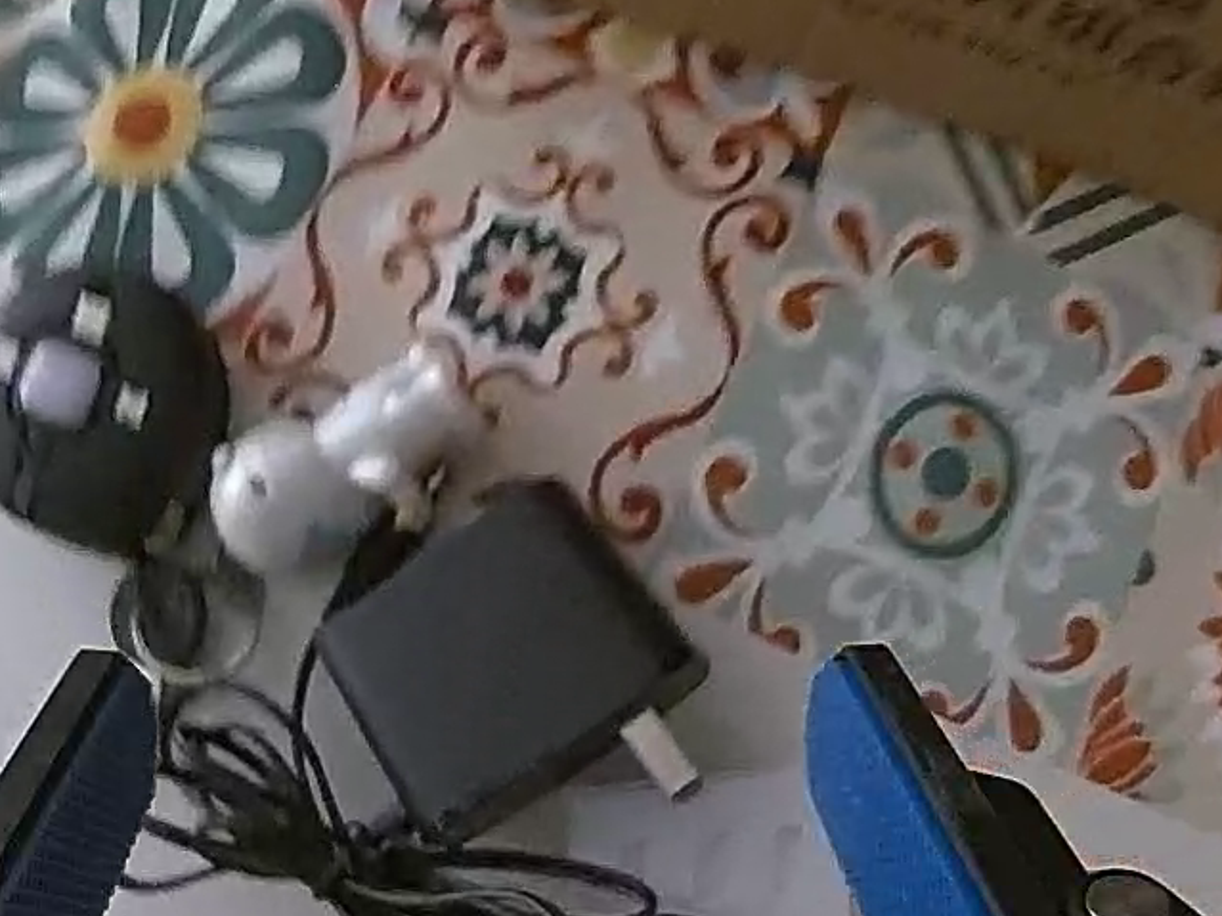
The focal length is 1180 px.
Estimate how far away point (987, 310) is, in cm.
22.1
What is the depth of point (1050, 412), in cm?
21.4
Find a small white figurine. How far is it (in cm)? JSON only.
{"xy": [345, 465], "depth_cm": 20.4}
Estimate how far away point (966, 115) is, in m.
0.22
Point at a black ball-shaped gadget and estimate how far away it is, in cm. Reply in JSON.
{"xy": [87, 417], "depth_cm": 20.7}
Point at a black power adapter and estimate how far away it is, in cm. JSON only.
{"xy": [507, 677], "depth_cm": 18.3}
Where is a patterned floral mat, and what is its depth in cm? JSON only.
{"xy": [1134, 431], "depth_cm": 21.1}
